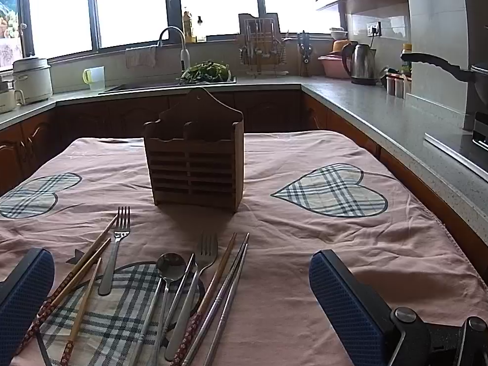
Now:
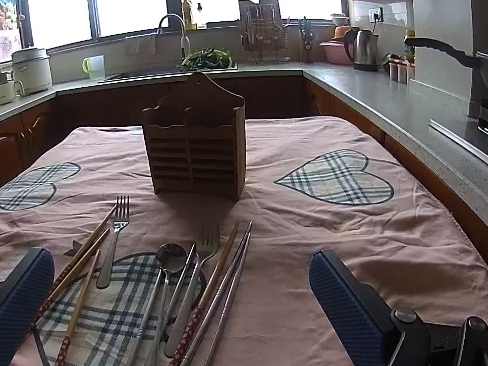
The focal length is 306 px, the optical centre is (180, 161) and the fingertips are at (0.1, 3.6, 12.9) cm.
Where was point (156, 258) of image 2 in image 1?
[157, 267]
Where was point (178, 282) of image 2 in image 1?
[177, 289]
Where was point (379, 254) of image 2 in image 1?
[371, 264]
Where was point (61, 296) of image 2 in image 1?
[64, 302]
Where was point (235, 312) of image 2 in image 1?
[232, 319]
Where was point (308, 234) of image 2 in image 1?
[303, 245]
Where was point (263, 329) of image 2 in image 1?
[259, 335]
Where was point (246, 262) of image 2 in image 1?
[243, 272]
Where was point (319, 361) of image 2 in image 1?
[314, 365]
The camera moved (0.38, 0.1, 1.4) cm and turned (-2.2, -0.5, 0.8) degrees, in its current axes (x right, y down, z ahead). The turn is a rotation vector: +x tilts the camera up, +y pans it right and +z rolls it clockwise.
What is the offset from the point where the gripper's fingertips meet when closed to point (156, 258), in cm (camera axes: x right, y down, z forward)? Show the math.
In image 1: (157, 267)
Lens distortion: small
Without the rotation = (157, 267) rotated by (2.2, 0.5, -0.8) degrees = (161, 254)
Disparity in x = 161 - 156 = 5 px, too small to triangulate
Estimated depth ≈ 32.8 cm
Right of the camera ≈ -2.6 cm
Down from the camera ≈ 10.8 cm
Offset = (right, down, depth) - fingertips = (-2.6, 10.8, 32.8) - (0.1, 3.6, 12.9) = (-2.7, 7.2, 19.9) cm
Between the fingers? no
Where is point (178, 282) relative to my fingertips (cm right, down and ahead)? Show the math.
In image 1: (177, 289)
Lens distortion: small
Without the rotation = (177, 289) rotated by (2.2, 0.5, -0.8) degrees = (181, 275)
Disparity in y = 275 - 282 = -7 px, too small to triangulate
Estimated depth ≈ 30.9 cm
Right of the camera ≈ -0.2 cm
Down from the camera ≈ 12.9 cm
Offset = (right, down, depth) - fingertips = (-0.2, 12.9, 30.9) - (0.1, 3.6, 12.9) = (-0.3, 9.3, 18.0) cm
Between the fingers? no
